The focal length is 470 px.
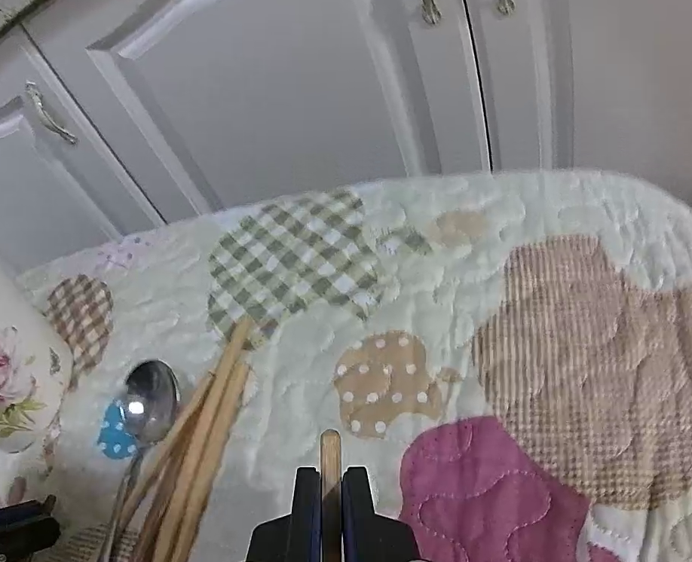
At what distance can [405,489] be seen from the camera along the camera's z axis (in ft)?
0.529

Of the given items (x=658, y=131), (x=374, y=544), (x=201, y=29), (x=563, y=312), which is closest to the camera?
(x=374, y=544)

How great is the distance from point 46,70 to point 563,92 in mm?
585

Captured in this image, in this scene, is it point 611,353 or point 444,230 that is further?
point 444,230

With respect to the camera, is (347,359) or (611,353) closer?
(611,353)

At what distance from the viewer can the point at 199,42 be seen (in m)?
0.430

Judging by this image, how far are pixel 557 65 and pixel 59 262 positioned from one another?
0.524 meters

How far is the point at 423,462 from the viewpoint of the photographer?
6.55 inches

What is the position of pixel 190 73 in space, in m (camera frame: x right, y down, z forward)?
(-0.165, -0.236, 0.459)

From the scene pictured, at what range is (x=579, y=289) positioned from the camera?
0.195m

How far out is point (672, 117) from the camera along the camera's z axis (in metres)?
0.433

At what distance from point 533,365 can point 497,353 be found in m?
0.016

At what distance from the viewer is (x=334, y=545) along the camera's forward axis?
0.100 meters

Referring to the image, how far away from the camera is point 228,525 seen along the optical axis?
16.9 cm

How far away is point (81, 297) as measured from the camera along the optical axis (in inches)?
12.22

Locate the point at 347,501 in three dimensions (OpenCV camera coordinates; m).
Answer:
(0.001, 0.050, 0.097)

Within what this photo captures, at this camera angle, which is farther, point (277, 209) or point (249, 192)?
point (249, 192)

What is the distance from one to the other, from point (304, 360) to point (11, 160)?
0.600 metres

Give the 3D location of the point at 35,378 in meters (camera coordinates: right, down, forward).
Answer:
(-0.185, 0.051, 0.227)

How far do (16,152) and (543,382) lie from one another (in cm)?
68.3

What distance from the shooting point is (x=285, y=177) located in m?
0.575

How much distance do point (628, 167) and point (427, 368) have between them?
0.485 metres

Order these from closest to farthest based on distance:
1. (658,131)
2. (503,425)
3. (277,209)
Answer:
(503,425)
(277,209)
(658,131)
